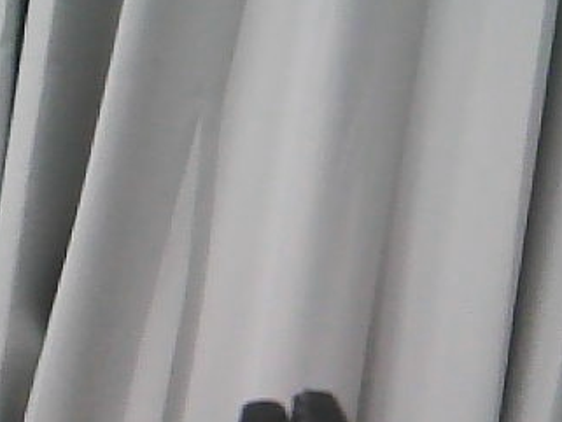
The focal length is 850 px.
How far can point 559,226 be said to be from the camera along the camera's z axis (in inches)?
26.53

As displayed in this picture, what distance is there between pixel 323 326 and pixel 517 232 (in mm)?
173

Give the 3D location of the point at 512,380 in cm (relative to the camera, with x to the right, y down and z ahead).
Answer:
(18.8, 13.8, 69.3)

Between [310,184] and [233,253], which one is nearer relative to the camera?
[310,184]

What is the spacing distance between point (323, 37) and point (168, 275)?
24.4cm

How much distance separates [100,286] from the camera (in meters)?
0.726

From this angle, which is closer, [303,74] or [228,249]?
[303,74]

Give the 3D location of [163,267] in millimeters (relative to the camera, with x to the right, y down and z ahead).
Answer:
(-103, 49, 751)

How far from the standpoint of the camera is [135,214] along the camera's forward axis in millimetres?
732

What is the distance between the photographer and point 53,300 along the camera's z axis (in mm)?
747

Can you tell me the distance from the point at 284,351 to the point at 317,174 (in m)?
0.146

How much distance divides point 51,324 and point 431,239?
0.325m

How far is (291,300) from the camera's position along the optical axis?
27.29 inches

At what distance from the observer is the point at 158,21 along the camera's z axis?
71.5 centimetres

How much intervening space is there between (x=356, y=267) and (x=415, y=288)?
2.08 inches

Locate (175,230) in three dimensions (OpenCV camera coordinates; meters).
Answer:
(-0.092, 0.017, 0.751)

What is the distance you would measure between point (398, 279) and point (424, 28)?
0.207m

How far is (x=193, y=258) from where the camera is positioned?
75.1cm

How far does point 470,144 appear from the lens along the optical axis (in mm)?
685

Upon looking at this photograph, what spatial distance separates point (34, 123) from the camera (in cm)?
70.8

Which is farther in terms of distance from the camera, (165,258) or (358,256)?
(165,258)
